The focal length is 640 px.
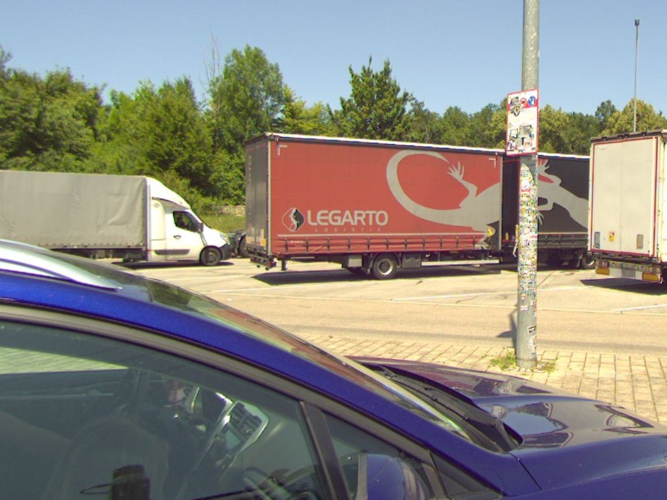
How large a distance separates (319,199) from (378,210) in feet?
6.19

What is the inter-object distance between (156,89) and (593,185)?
1467 inches

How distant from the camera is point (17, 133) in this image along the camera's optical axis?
39.4 m

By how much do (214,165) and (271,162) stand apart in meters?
26.5

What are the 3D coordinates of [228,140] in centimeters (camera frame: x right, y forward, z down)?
(-702, 4592, -731)

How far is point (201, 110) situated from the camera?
48486 mm

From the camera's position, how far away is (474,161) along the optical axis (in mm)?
20066

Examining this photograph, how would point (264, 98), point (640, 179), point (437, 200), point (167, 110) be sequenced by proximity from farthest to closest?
point (264, 98) → point (167, 110) → point (437, 200) → point (640, 179)

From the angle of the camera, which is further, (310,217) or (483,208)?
(483,208)

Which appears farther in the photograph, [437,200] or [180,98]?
[180,98]

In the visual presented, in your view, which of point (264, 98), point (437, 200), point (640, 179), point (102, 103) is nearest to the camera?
point (640, 179)

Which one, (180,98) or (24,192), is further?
(180,98)

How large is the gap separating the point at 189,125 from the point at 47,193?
1686 centimetres

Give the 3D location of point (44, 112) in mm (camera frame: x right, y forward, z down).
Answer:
(-17646, 43397, -8256)

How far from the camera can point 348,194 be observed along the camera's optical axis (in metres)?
18.7

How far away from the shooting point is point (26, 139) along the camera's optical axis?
1705 inches

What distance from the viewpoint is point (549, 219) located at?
841 inches

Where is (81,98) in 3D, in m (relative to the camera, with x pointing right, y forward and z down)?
(-16.83, 47.13, -9.99)

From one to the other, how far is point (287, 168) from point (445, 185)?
5.09 meters

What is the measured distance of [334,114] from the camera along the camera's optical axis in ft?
151

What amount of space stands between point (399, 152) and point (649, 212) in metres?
7.58

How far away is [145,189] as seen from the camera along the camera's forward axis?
77.8 feet

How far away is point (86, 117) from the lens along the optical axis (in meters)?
50.3
